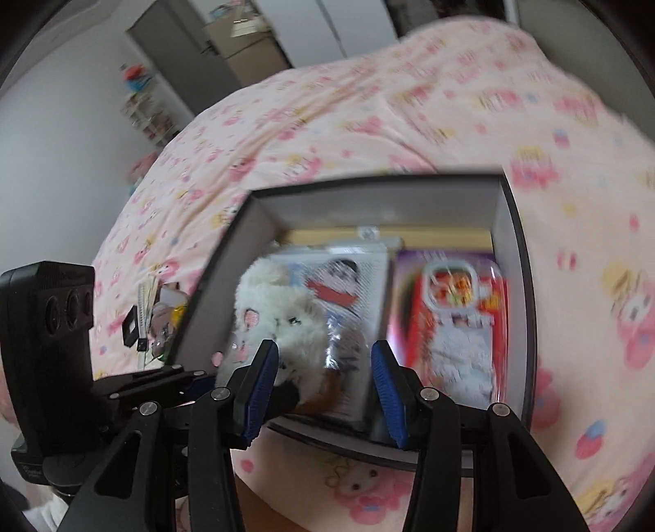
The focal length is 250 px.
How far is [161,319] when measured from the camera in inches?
14.48

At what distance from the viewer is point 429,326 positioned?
0.620 ft

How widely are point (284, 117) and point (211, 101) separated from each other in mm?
2227

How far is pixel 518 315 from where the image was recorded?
0.458 ft

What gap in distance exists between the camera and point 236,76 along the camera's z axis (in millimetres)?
1418

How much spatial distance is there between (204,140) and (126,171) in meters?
1.596

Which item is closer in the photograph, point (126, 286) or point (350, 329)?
point (350, 329)

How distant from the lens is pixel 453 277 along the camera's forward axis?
0.196 meters

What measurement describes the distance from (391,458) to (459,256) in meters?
0.183

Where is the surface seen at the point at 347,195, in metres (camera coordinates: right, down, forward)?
(0.025, -0.091, 0.258)

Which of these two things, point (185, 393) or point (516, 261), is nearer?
point (185, 393)

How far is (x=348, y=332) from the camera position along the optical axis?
222 mm

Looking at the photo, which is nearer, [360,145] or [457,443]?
[457,443]

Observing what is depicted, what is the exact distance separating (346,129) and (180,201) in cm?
47.8

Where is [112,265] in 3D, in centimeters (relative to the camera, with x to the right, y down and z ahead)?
(-69.9, -5.1, 61.7)

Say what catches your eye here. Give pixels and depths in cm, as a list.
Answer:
- pink cartoon-print blanket (369, 115): 44.3 cm
- plush (283, 315): 15.2 cm
- box (520, 287): 13.9 cm

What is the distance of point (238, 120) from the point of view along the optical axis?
72.0 centimetres

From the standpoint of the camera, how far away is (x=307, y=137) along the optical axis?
1.595 ft
